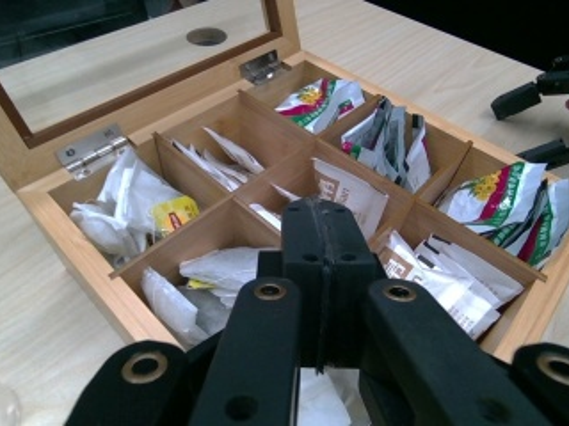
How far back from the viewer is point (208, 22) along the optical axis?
50.3 centimetres

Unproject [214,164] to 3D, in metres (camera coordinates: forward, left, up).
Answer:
(0.272, 0.049, 0.034)

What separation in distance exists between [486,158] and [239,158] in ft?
0.51

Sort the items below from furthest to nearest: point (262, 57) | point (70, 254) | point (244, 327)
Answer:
1. point (262, 57)
2. point (70, 254)
3. point (244, 327)

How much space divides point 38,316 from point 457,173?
281mm

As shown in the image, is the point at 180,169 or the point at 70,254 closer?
the point at 70,254

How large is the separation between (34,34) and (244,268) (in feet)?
3.46

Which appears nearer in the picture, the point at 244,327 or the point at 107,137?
the point at 244,327

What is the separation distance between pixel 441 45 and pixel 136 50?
0.38 metres

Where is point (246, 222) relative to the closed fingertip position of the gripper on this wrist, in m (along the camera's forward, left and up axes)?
(0.092, 0.029, 0.002)

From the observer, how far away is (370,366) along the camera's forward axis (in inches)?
3.11

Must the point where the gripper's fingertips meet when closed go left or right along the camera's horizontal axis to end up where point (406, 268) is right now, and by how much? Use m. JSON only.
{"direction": "right", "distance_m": 0.054}

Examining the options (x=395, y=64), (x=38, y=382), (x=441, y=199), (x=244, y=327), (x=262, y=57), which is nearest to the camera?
(x=244, y=327)

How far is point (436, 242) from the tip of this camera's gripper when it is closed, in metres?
0.12

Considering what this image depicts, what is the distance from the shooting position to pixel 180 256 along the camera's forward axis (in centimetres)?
19.6

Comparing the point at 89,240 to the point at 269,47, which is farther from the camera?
the point at 269,47

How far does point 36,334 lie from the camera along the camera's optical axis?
22.6cm

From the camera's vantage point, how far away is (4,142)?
0.19m

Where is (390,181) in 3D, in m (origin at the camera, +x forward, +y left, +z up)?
(0.215, -0.059, 0.017)

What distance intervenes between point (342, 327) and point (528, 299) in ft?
0.43

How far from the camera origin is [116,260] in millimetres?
192

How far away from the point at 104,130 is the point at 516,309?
0.23m

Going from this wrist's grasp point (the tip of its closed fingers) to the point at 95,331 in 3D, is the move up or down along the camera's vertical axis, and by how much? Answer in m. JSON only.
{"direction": "down", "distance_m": 0.063}

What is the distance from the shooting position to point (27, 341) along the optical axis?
0.731 feet

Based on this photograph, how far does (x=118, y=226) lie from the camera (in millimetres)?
185

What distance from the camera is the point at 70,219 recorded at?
189 mm

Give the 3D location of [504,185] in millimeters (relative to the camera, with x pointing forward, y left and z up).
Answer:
(220, -125, 16)
